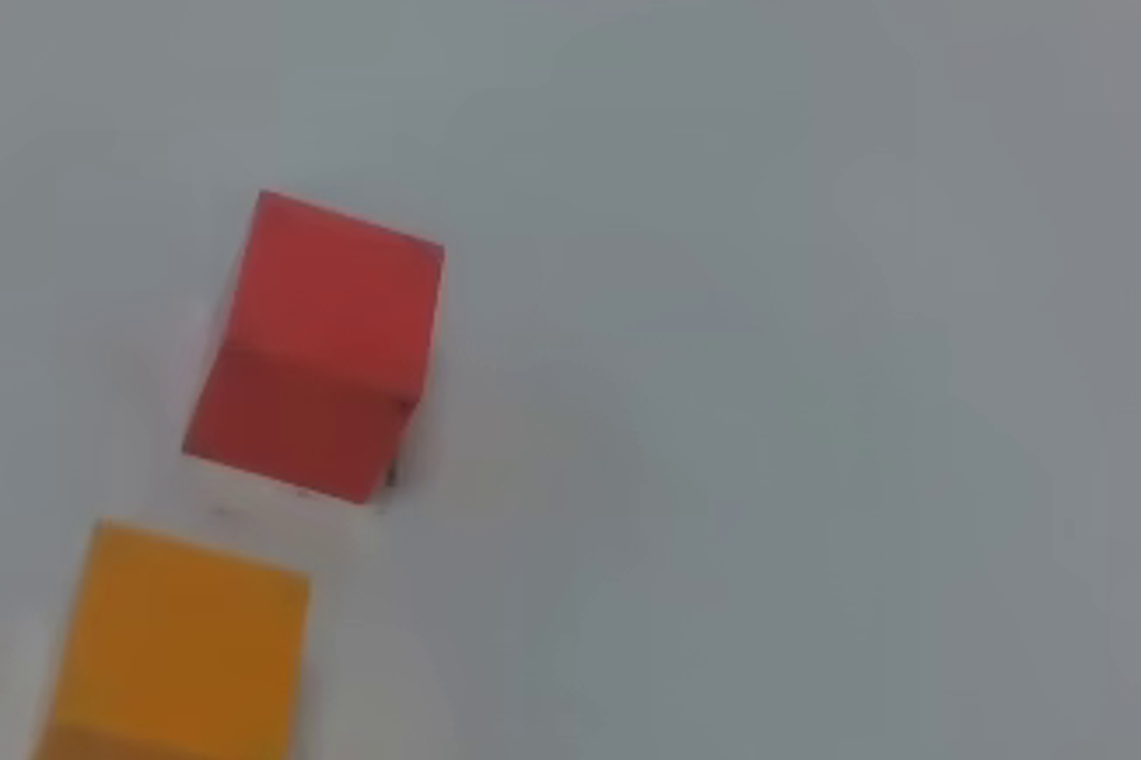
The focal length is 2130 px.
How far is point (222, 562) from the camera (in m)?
0.370
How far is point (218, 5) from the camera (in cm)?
51.0
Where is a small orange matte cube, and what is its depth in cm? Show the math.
Location: (166, 737)
Edges: (60, 665), (293, 729)
Span in the image = √((293 - 60)² + (729 - 665)²) = 242 px
True span ≈ 4.0 cm
Distance from the camera = focal length × true span / span in the image = 2130 × 4.0 / 242 = 35.2 cm
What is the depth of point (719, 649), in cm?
43.9
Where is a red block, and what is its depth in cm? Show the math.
Location: (316, 387)
Edges: (283, 482), (362, 220)
Span in the image = √((362 - 283)² + (482 - 220)²) = 274 px
True span ≈ 5.4 cm
Distance from the camera = focal length × true span / span in the image = 2130 × 5.4 / 274 = 42.0 cm
